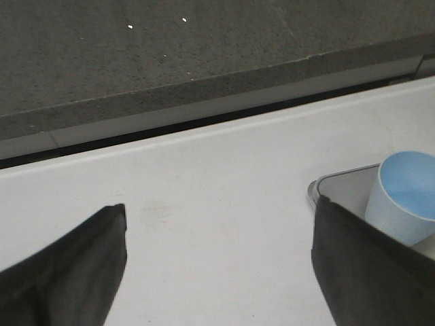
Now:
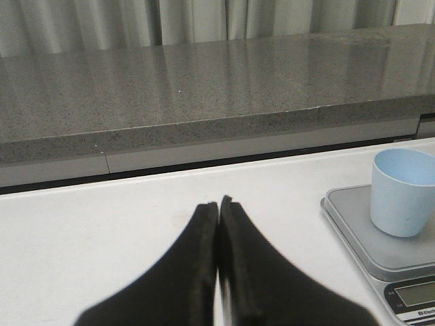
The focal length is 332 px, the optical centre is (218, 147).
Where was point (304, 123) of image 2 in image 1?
[290, 77]
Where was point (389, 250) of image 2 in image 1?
hidden
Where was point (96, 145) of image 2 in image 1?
[31, 125]
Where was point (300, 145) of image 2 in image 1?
[284, 97]
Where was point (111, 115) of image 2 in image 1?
[46, 78]
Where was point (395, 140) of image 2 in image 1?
[391, 82]
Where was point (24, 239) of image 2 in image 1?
out of view
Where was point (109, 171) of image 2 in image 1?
[57, 146]
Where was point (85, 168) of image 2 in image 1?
[26, 147]
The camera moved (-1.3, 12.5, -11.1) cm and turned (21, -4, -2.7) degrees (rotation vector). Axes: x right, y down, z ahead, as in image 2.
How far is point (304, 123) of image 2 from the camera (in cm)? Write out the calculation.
Match in image 1: (290, 77)
Lens distortion: small
With the camera's turn undone = (290, 77) rotated by (-21, 4, 2.7) degrees = (315, 204)
Disparity in y = 204 - 123 = 81 px
Pixels from centre = 204 - 147 = 57 px
Depth = (focal length * move down - pixels from centre * move ahead) / disparity = (332 * 12.5 - 57 * (-11.1)) / 81 = (4150 - (-632.7)) / 81 = 4782.7 / 81 = 59.0 cm
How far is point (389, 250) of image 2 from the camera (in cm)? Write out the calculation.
Match in image 1: hidden, so can't triangulate
Estimated depth ≈ 37.4 cm
